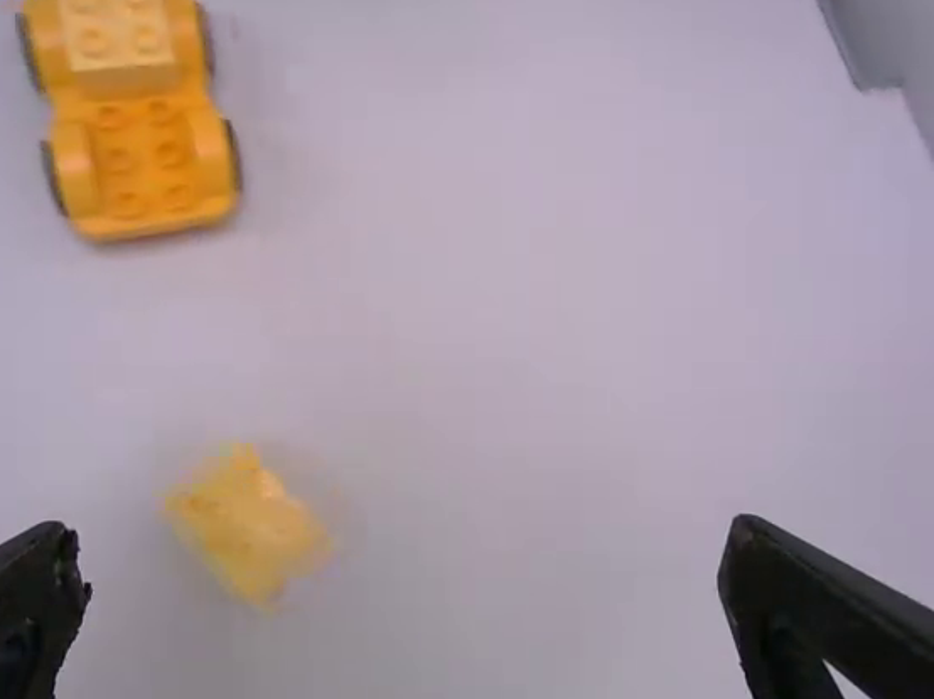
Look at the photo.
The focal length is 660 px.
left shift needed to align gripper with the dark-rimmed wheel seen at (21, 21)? Yes.
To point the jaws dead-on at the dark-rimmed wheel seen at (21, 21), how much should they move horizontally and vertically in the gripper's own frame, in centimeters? The gripper should go 12.4 centimeters left and 6.6 centimeters up.
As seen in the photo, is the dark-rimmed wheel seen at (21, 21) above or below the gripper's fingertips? In the photo, the dark-rimmed wheel seen at (21, 21) is above the gripper's fingertips.
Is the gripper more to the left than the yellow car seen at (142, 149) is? No.
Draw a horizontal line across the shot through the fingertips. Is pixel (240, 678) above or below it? Pixel (240, 678) appears below the fingertips in the shot.
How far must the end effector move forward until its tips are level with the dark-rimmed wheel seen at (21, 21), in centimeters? Looks like 16.4 centimeters.
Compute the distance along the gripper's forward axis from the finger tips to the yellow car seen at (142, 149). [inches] Estimated 6.1 inches.
